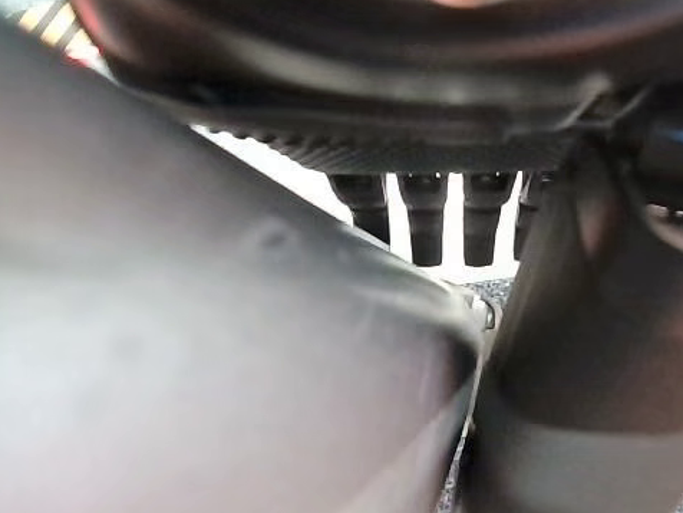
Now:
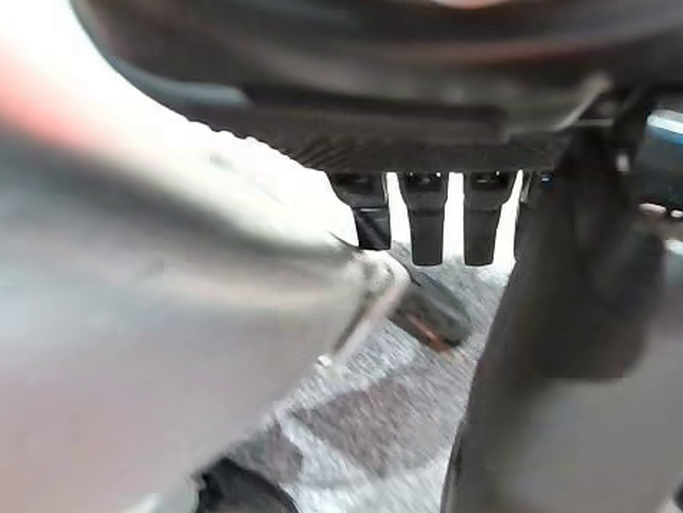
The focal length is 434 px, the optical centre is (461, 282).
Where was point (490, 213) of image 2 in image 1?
on the gripper
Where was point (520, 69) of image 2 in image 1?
on the gripper
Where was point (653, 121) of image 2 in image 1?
moved
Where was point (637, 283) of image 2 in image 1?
on the gripper
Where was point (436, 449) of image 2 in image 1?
hidden
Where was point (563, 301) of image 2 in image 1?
on the gripper
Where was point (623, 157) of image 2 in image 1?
on the gripper
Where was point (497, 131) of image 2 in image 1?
on the gripper
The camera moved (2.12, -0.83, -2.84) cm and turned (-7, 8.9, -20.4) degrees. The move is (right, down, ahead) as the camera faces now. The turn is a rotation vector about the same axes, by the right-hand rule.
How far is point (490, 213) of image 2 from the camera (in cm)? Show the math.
Match in image 1: it moves with the camera, so can't triangulate
Estimated depth ≈ 14.7 cm
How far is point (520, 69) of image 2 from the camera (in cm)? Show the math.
Match in image 1: it moves with the camera, so can't triangulate
Estimated depth ≈ 5.1 cm
